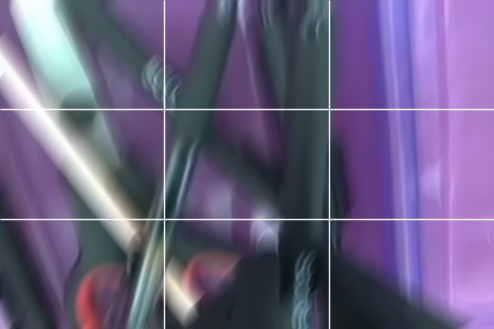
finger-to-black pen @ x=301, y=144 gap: 3.2 centimetres
